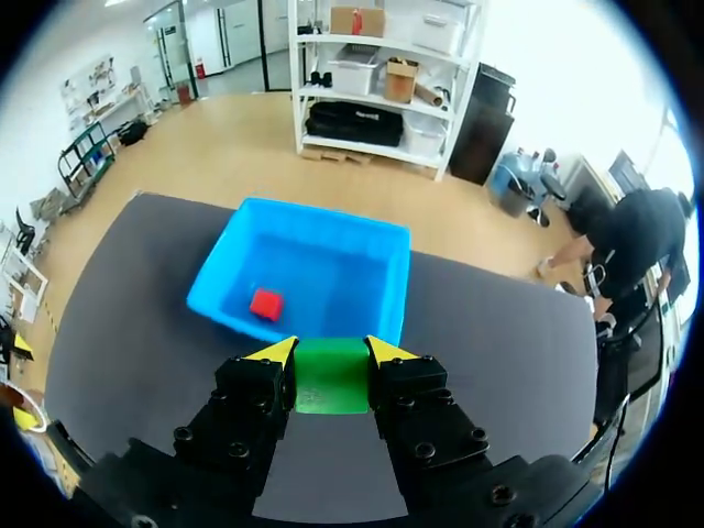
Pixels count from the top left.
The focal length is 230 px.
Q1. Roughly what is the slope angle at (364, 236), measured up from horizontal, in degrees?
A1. 85

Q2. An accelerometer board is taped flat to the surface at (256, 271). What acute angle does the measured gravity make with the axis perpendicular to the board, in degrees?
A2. 4

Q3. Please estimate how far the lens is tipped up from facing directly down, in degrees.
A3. 32

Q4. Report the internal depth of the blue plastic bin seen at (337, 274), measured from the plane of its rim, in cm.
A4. 7

